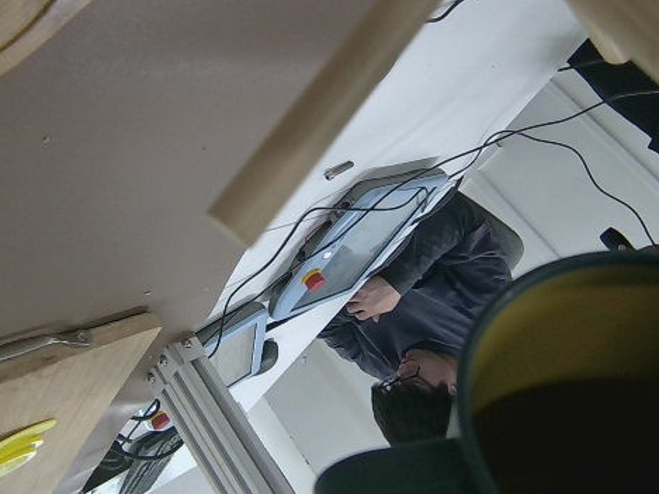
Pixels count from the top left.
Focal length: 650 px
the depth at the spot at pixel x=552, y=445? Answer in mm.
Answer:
172 mm
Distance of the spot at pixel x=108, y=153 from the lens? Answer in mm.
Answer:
318 mm
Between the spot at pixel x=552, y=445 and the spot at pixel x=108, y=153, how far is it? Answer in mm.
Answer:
241 mm
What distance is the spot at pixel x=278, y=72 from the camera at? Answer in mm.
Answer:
356 mm
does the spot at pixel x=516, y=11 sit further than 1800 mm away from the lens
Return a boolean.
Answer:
False
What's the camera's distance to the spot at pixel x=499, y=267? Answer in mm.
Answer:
1563 mm
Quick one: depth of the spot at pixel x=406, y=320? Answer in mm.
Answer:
1593 mm
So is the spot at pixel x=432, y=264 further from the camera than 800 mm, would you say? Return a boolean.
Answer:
True
